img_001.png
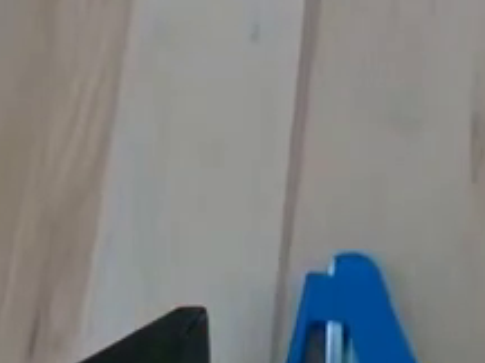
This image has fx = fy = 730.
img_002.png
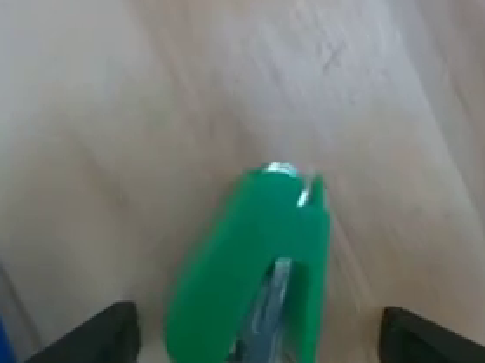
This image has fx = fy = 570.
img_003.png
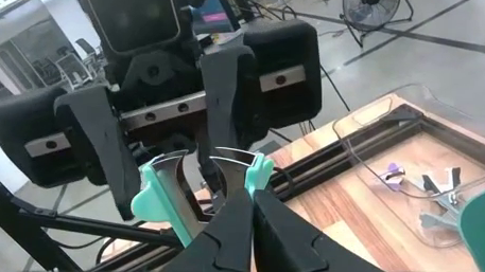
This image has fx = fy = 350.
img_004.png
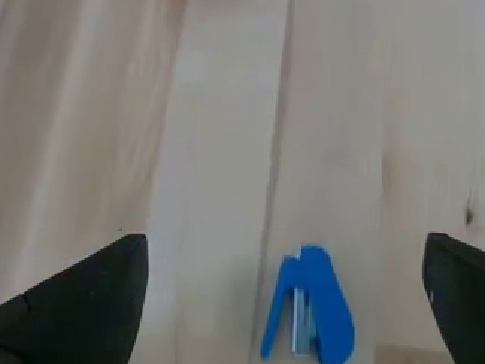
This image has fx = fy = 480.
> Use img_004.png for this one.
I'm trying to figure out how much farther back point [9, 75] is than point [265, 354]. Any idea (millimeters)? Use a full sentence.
Subtracting the depth of point [265, 354] from that of point [9, 75] gives 34mm.
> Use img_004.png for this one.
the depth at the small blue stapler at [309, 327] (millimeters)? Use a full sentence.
The distance between the camera and the small blue stapler at [309, 327] comes out to 158mm.
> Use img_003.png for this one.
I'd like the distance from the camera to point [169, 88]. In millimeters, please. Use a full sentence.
The distance between the lens and point [169, 88] is 203mm.
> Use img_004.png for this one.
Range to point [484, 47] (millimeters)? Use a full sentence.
The distance from the camera to point [484, 47] is 201mm.
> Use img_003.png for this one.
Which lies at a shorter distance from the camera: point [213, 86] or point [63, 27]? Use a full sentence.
Measured from the camera, the closer of point [213, 86] and point [63, 27] is point [213, 86].
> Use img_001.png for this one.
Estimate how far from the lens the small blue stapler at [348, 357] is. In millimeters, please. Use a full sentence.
The estimated depth of the small blue stapler at [348, 357] from the camera is 148mm.
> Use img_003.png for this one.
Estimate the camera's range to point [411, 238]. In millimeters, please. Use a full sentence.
The estimated depth of point [411, 238] from the camera is 493mm.
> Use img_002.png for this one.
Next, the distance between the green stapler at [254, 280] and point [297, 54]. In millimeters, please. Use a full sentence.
Point [297, 54] lies at a distance from the green stapler at [254, 280] of about 41mm.
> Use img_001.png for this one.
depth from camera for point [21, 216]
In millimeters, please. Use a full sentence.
The scene depth at point [21, 216] is 180mm.
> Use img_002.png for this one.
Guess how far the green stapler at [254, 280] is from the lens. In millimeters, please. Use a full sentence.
From where the picture was taken, the green stapler at [254, 280] is about 88mm away.
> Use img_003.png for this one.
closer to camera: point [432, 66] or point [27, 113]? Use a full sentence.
When point [432, 66] and point [27, 113] are compared by distance to the camera, the closer is point [27, 113].
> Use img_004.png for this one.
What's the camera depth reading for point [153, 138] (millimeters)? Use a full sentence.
The z-distance from the camera to point [153, 138] is 189mm.
